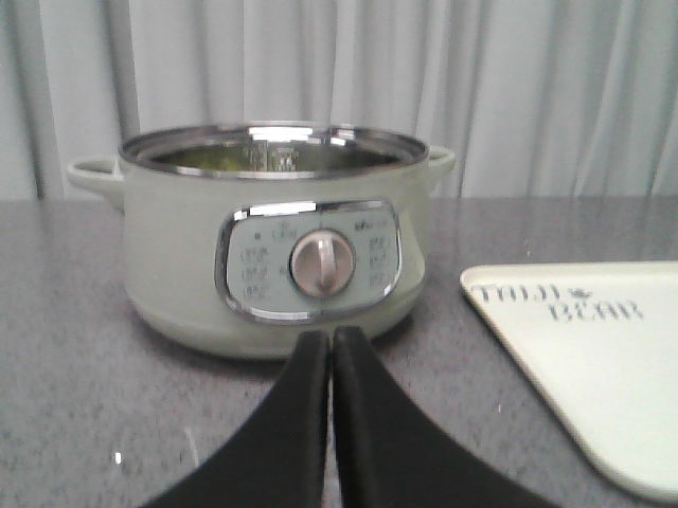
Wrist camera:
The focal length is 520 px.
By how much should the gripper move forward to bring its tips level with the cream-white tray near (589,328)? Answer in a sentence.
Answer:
The forward distance from the fingertips along the tool axis to the cream-white tray near (589,328) is 25.2 cm.
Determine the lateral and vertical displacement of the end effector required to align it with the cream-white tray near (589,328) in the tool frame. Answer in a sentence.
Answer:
The in-plane displacement from the gripper axis to the cream-white tray near (589,328) amounts to 20.9 cm to the right and 15.0 cm down.
